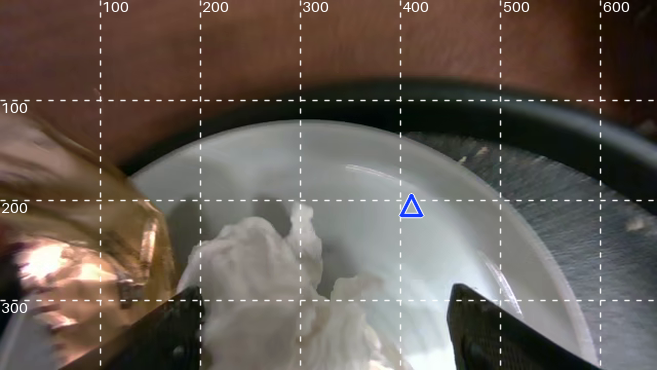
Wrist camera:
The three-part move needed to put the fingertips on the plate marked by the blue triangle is 35 mm to the right, 5 mm up and 48 mm forward.
